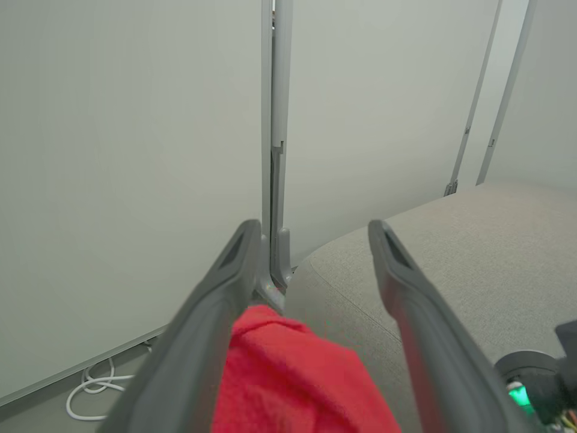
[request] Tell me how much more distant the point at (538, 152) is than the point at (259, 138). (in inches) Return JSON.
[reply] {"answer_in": 13.9}
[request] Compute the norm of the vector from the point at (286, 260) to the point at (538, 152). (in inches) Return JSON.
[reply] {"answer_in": 44.1}
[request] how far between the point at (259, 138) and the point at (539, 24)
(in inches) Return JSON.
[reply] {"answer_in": 46.7}
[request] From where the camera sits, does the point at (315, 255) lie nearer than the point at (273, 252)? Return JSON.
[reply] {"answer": true}
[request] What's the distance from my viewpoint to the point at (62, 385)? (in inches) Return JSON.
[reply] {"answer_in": 27.9}
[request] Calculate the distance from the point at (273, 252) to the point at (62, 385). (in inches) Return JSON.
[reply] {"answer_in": 22.7}
